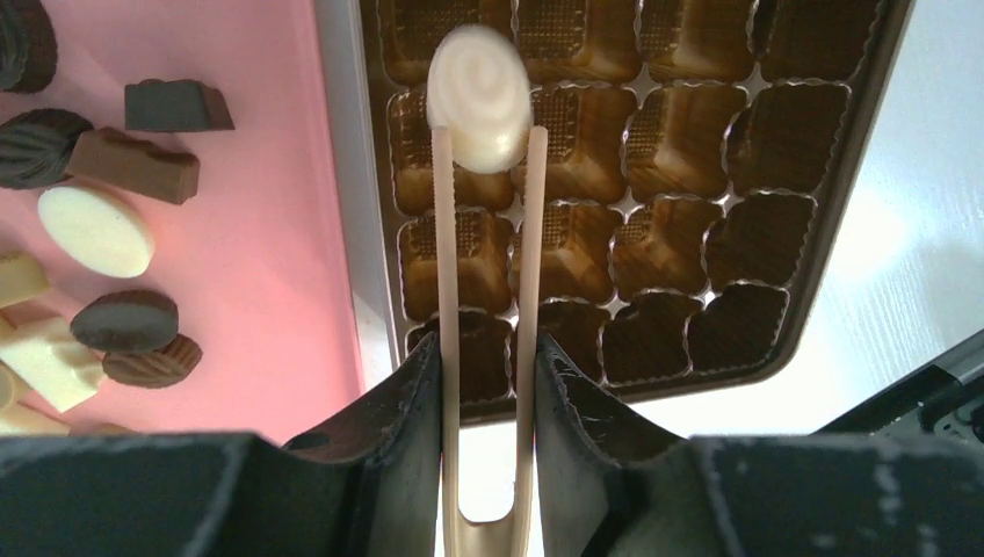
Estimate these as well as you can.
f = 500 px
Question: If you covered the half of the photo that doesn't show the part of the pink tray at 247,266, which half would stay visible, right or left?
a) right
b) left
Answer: b) left

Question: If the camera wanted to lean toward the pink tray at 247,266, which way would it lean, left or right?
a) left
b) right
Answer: a) left

